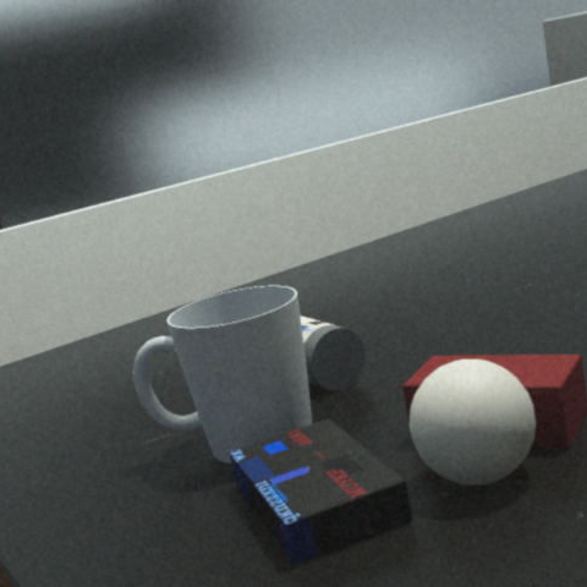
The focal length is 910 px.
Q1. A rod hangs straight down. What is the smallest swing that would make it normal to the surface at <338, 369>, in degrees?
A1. 90

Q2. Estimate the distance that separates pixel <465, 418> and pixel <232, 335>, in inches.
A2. 6.2

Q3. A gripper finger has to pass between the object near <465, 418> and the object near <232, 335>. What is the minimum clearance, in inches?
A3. 3.7

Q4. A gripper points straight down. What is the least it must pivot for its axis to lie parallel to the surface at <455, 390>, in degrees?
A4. 53

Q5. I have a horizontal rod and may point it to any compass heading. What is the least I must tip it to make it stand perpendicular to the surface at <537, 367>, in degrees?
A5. 90

